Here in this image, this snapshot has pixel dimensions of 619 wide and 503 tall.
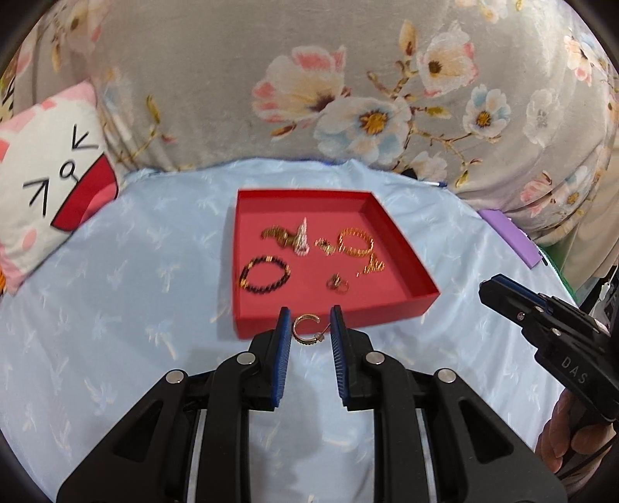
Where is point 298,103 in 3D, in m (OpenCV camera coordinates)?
(-0.023, -0.298, 0.414)

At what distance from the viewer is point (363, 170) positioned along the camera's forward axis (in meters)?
0.51

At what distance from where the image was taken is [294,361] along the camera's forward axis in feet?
0.75

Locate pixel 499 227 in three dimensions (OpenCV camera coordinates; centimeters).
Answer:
(56.6, -7.1, 54.1)

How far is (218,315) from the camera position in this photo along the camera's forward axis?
255 mm

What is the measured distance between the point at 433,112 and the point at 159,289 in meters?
0.63

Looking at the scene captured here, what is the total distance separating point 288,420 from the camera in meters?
0.18

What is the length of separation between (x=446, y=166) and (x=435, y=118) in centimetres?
15.6

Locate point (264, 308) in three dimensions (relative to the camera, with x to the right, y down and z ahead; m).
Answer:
(-0.054, 0.069, 0.272)

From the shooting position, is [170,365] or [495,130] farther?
[495,130]

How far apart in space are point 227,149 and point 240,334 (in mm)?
419

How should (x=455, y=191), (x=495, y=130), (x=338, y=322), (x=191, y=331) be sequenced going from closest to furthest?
(x=338, y=322) → (x=191, y=331) → (x=495, y=130) → (x=455, y=191)

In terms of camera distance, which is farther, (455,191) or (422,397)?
(455,191)

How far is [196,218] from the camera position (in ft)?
1.20

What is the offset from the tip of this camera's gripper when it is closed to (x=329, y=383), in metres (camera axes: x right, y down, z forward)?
(0.020, 0.100, 0.084)

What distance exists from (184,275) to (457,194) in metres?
0.70

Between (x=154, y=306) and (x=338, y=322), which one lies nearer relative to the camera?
(x=338, y=322)

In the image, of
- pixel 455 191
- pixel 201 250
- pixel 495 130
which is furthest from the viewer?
pixel 455 191

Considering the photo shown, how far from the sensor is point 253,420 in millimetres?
174

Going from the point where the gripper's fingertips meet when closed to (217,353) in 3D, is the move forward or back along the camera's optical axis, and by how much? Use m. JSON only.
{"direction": "forward", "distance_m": 0.088}

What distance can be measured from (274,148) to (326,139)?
120 mm

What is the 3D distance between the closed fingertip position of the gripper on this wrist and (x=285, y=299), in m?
0.16

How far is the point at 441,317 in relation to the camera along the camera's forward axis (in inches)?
11.52

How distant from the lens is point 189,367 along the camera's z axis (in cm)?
19.9

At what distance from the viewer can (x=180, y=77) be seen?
12.47 inches

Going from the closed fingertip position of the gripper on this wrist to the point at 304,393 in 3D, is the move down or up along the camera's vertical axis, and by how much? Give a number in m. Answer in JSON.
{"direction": "down", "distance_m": 0.105}

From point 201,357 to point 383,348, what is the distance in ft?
0.67
